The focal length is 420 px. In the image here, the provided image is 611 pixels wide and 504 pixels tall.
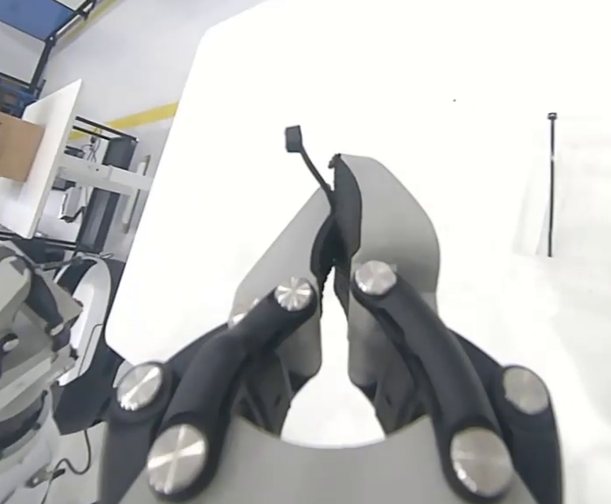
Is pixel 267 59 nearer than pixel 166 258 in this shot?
Yes

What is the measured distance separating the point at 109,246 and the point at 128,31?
5.895ft

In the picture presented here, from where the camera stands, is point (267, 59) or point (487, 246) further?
point (267, 59)

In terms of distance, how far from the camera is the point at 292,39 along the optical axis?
19.90 inches

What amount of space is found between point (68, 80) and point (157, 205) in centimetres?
410.7

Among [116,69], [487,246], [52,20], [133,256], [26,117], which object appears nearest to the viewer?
[487,246]

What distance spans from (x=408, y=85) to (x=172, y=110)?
216.1cm

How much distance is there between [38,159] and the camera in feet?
4.958

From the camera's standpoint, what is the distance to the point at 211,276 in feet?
1.750

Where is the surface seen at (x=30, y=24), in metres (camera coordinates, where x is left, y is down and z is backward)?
(3.008, -2.527, -4.263)

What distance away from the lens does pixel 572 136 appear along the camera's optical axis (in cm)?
25.4

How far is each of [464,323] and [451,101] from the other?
0.621 ft

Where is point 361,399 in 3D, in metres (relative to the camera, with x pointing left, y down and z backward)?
(-0.051, 0.118, -0.347)

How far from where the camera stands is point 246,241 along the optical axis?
1.627ft

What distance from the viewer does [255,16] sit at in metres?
0.589

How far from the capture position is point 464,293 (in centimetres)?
29.7

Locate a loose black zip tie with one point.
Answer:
(551,186)

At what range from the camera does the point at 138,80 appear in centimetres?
265.6
